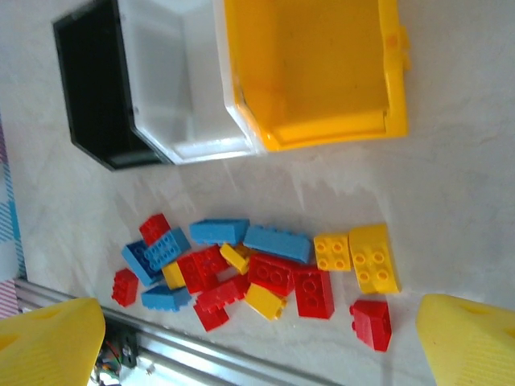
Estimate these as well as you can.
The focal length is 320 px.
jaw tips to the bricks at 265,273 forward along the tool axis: 193 millimeters
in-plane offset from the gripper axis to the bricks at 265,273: Right 10 millimeters / down 149 millimeters
